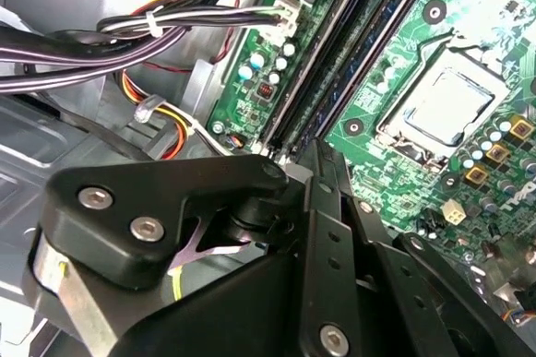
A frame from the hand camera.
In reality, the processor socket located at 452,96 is 7 centimeters wide.
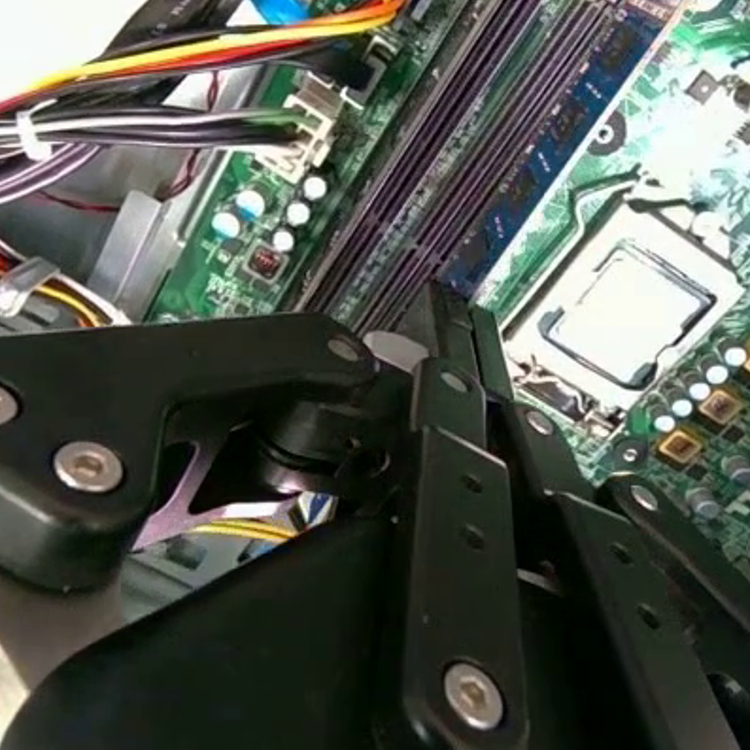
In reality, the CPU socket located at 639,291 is 6 centimeters wide.
